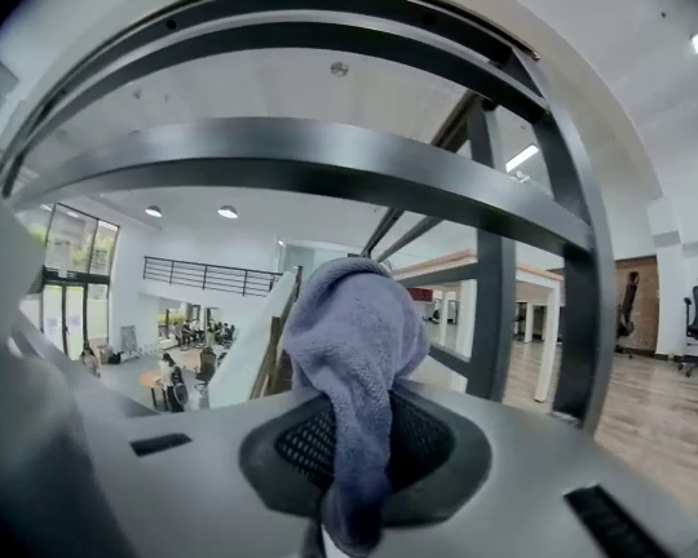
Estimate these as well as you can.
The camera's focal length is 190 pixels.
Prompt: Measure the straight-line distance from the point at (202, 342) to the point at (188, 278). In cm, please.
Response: ~506 cm

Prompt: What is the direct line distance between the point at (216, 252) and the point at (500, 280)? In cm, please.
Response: ~785 cm

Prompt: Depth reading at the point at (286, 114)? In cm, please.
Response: ~311 cm

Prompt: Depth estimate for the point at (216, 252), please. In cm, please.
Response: ~629 cm

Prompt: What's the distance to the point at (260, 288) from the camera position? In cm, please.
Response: ~636 cm

